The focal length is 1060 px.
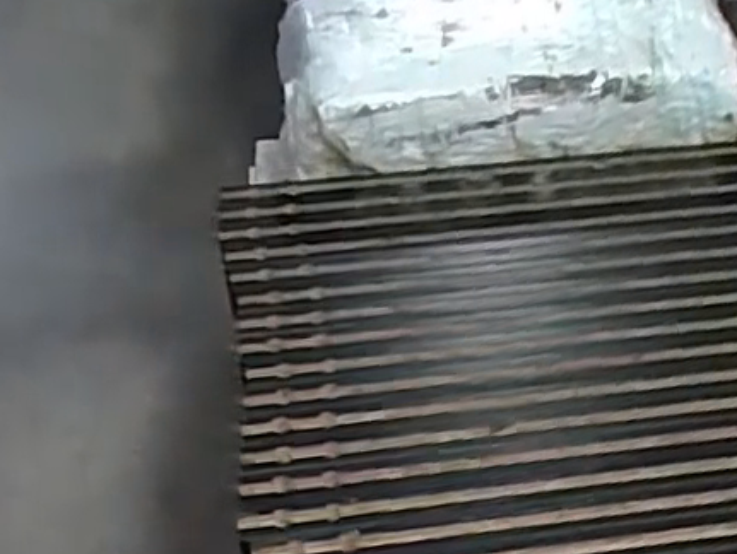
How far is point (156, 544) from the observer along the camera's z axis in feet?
5.038

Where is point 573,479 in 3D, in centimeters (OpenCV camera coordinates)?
(8.5, 8.4, 42.8)

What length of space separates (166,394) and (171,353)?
0.069m

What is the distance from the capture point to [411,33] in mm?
565

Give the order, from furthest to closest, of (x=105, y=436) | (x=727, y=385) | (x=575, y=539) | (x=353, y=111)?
(x=105, y=436) → (x=353, y=111) → (x=727, y=385) → (x=575, y=539)

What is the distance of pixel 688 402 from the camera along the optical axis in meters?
0.450

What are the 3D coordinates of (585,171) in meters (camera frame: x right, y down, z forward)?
(0.115, -0.055, 0.558)

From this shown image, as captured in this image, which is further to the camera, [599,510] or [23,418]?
[23,418]

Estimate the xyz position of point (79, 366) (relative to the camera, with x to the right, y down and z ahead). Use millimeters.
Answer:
(-484, 152, 1794)

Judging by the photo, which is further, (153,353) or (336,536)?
(153,353)

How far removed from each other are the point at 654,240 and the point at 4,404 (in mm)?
1464

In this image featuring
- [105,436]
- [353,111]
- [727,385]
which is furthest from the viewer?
[105,436]

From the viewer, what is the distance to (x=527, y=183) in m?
0.559

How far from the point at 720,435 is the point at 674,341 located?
0.178 feet

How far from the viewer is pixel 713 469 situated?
1.388 feet

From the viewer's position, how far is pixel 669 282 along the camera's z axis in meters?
0.501

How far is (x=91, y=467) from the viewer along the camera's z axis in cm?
166.4

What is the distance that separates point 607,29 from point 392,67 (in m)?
0.120

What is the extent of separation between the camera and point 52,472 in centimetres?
165.1

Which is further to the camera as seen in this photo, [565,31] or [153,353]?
[153,353]

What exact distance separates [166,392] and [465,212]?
120.7 centimetres

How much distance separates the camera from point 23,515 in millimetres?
1591

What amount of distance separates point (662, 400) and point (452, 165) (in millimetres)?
185
